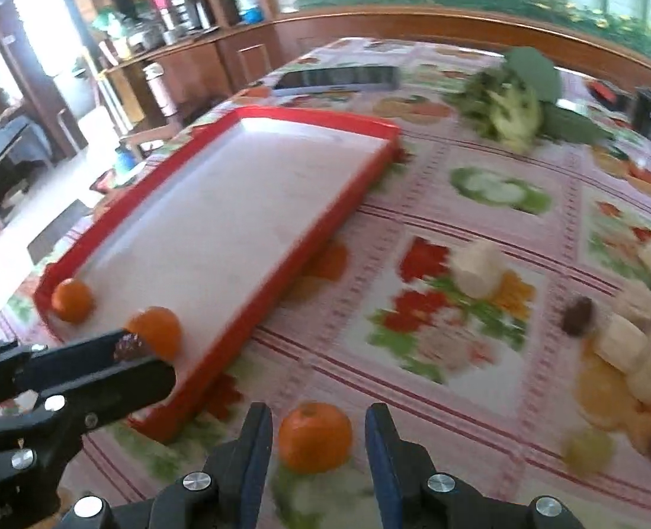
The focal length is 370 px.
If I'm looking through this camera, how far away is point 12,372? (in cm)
10.5
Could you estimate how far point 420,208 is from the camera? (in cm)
25.8
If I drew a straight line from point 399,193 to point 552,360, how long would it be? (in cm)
16.3
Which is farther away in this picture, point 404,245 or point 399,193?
point 399,193
